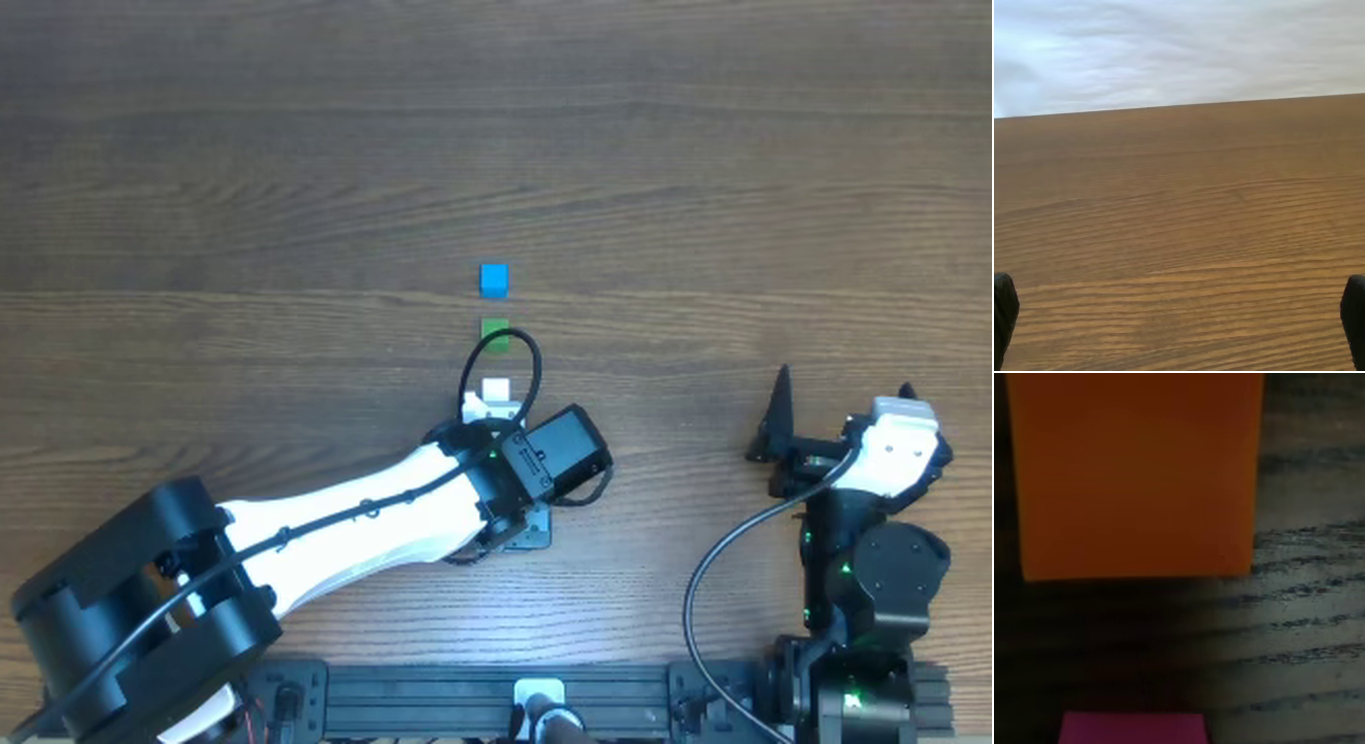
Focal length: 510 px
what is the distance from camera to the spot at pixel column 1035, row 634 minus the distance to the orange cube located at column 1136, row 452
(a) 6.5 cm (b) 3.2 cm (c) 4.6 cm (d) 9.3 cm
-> b
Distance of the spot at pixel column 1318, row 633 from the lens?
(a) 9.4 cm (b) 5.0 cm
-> a
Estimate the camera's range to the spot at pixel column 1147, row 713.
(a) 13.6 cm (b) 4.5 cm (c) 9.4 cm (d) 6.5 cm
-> c
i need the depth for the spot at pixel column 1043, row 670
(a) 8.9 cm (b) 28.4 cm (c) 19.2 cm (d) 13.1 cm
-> a
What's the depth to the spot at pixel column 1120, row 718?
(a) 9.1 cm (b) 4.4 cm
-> a
